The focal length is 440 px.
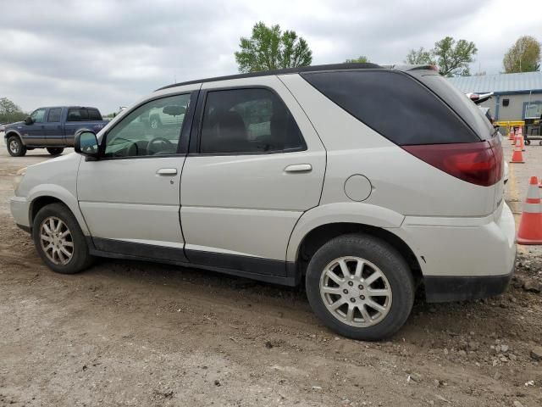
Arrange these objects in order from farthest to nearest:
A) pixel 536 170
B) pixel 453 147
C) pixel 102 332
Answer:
pixel 536 170 > pixel 102 332 > pixel 453 147

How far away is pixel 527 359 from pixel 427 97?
1744 mm

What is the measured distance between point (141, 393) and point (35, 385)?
2.13 feet

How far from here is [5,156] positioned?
60.3 ft

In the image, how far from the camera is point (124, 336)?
122 inches

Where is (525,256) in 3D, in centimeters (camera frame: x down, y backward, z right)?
(54, -446, 260)

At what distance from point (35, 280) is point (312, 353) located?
290 centimetres

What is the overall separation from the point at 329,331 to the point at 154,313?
4.57 feet

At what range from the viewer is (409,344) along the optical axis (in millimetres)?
2941

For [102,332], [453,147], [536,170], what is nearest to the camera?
[453,147]

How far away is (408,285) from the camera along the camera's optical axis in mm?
2744

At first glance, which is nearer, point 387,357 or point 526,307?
point 387,357

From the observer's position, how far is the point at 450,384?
2.49 m

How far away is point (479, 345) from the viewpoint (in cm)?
290

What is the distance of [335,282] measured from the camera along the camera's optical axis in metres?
2.94

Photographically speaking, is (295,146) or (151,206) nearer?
(295,146)

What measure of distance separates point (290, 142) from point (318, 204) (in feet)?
1.60

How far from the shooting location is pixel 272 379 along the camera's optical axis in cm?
256

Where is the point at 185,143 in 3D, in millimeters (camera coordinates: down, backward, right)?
(-477, -3486, -680)

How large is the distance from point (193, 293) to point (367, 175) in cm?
197

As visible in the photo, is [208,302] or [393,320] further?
[208,302]

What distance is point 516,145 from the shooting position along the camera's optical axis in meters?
15.2

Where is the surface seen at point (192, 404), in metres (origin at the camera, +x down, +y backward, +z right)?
(1.08, -2.34, -0.42)
